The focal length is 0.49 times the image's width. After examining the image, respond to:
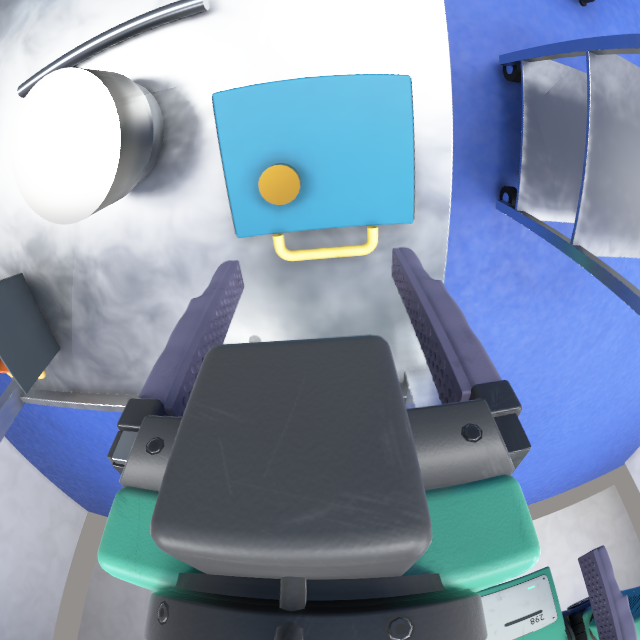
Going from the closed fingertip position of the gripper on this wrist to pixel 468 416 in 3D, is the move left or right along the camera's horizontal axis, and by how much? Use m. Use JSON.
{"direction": "right", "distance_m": 0.034}

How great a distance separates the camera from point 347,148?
0.19 metres

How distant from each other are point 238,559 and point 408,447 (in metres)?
0.02

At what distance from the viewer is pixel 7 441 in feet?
7.64

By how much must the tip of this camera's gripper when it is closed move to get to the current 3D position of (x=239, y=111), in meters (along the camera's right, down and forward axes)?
(-0.052, -0.112, 0.009)

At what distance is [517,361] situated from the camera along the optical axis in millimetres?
1531

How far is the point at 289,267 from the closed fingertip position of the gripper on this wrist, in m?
0.11

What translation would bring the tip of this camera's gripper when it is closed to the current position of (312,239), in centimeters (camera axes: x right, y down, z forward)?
(-0.4, -4.0, 9.5)

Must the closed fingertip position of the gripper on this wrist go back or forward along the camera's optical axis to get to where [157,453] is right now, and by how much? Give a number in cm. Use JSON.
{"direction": "back", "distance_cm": 10.9}

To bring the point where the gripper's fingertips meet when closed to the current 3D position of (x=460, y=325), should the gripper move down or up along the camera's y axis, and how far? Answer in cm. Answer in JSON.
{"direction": "down", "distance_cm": 3.0}

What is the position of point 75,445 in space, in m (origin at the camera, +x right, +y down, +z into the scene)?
(-2.237, 1.148, 2.124)

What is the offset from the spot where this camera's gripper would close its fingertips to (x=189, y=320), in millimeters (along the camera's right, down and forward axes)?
(-49, 28, -50)

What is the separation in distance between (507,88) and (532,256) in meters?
0.73

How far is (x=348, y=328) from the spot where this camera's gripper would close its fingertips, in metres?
0.16

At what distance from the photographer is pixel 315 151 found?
0.19m

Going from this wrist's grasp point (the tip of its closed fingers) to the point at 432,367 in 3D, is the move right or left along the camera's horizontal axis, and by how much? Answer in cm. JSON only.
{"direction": "right", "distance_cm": 4.1}

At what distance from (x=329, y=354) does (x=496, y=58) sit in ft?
4.30

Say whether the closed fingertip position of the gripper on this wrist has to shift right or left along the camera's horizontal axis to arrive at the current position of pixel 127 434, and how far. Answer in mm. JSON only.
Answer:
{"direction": "left", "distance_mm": 50}

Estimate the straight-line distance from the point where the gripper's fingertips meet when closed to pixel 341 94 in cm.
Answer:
12.1

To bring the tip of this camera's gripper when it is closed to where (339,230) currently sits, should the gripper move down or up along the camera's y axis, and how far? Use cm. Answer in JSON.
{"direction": "up", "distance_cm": 4.6}
